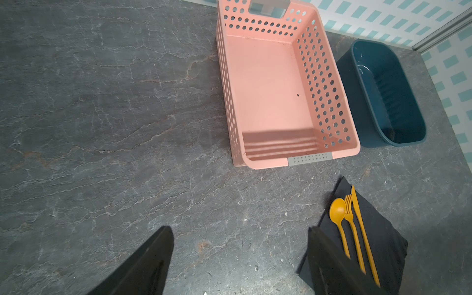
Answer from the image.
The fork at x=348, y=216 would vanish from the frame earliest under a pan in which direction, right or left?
left
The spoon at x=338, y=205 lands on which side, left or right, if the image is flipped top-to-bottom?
right
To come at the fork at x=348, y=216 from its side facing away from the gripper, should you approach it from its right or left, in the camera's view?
right
